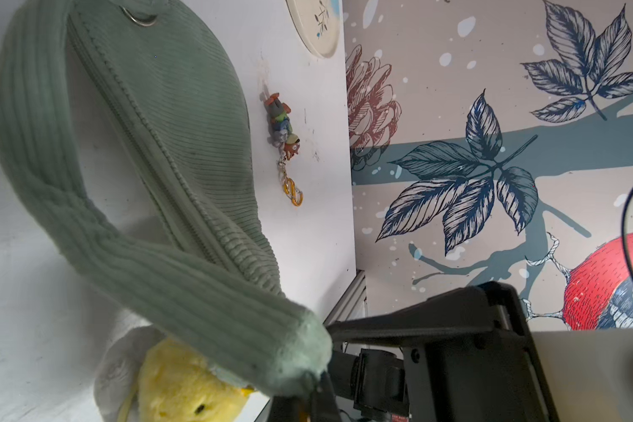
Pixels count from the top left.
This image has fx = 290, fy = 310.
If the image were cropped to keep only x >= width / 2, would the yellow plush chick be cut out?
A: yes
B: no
A: yes

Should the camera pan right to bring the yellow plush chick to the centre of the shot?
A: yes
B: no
B: no

